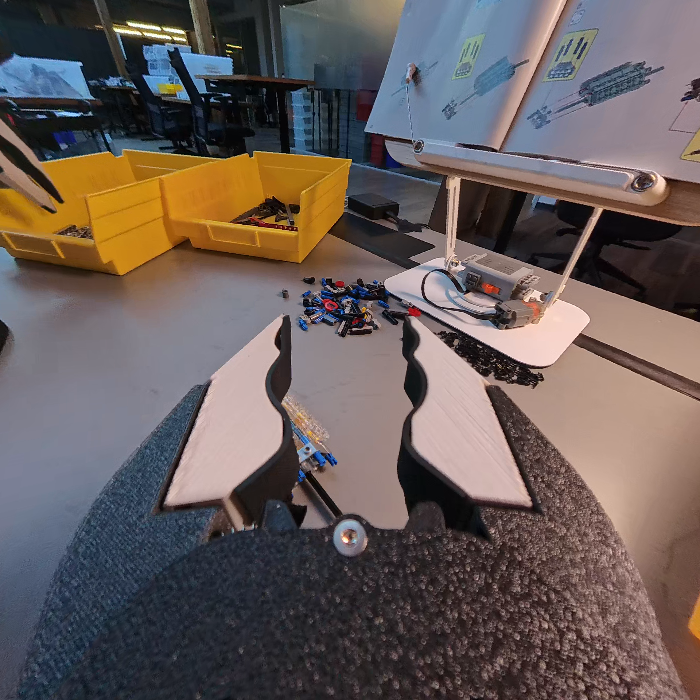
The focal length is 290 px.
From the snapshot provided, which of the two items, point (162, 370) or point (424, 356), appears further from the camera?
point (162, 370)

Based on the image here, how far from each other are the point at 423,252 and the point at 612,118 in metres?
0.305

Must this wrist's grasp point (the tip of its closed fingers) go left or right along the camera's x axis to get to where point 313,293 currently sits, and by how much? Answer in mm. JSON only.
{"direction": "left", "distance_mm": 48}

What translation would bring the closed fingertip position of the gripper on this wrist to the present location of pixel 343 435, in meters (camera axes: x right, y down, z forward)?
(-0.005, 0.081, 0.076)

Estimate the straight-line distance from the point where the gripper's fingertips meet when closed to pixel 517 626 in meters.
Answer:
0.125

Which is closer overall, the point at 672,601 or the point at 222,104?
the point at 672,601

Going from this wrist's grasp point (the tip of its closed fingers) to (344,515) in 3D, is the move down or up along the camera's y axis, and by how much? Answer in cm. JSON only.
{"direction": "down", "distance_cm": 11.0}

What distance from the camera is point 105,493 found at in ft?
0.206

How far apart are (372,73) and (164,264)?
518.9 cm

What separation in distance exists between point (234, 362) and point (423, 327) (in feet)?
0.248

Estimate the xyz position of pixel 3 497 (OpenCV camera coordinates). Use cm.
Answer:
(-21.8, 9.3, 18.5)

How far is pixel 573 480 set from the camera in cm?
6.6

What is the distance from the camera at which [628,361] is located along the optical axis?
1.011ft

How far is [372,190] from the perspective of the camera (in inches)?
139.42

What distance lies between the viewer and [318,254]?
48.4 cm

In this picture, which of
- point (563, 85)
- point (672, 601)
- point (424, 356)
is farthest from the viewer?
point (563, 85)

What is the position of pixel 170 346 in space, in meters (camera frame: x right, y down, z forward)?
(-0.182, -0.003, 0.299)

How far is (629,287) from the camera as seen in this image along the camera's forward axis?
72.50 inches

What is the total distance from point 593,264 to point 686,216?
6.204 ft

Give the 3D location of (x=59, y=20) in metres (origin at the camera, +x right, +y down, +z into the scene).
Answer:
(-4.459, -5.063, 4.509)

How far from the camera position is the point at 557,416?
0.821ft

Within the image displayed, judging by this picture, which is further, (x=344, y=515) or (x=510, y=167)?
(x=510, y=167)

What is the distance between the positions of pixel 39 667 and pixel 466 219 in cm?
288.2

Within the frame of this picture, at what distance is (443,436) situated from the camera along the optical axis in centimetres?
7.6

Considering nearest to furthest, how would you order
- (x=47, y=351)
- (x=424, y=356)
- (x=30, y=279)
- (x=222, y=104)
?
(x=424, y=356) → (x=47, y=351) → (x=30, y=279) → (x=222, y=104)

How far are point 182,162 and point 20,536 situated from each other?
0.611m

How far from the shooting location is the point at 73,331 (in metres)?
0.310
